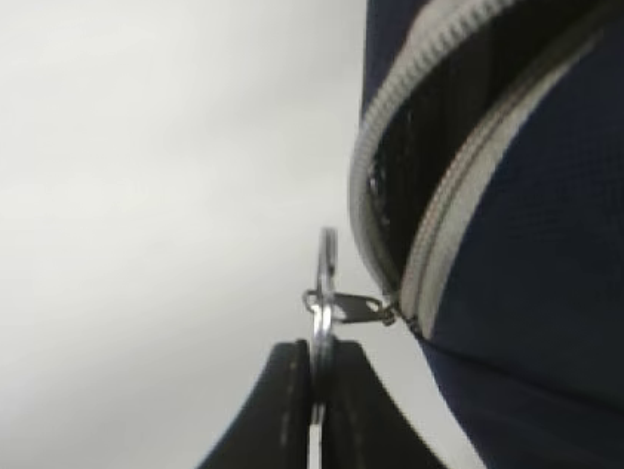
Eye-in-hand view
- distance from camera to point x=197, y=426?
- Close to 10.6 in.
- is point x=395, y=451 nearer to camera compared to point x=30, y=156
- Yes
- Give me the depth of point x=64, y=238.
- About 12.7 in from the camera.
- How far apart are point x=209, y=258 and point x=95, y=331 in real space, point to point?
- It's about 2.1 in.
- What's the range from the camera to point x=209, y=258?
- 11.9 in from the camera.
- Q: distance between point x=64, y=238 and point x=395, y=451?
- My estimate is 10.5 in.
